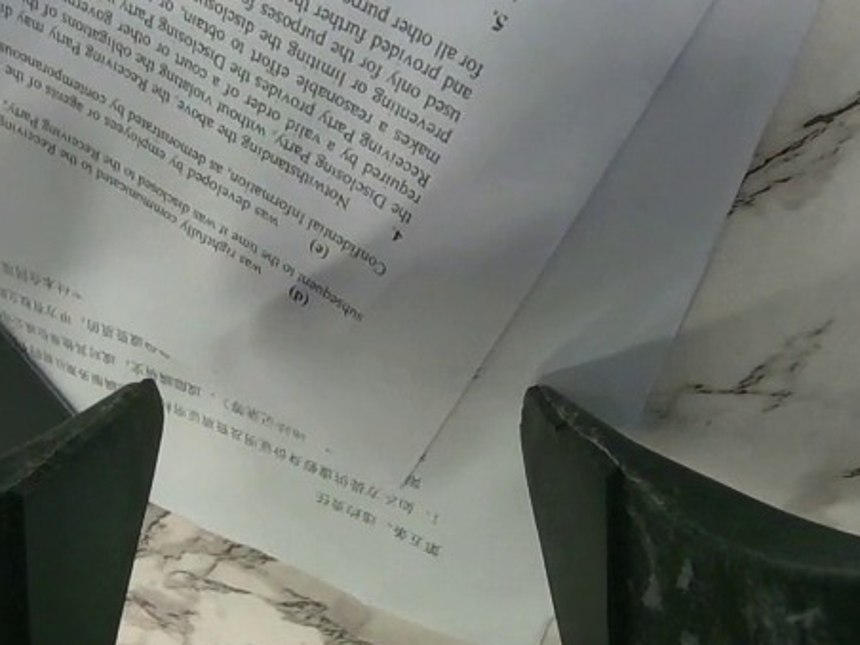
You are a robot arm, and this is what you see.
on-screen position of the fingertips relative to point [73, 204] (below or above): below
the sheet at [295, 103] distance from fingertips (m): 0.06
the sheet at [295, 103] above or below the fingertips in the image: above
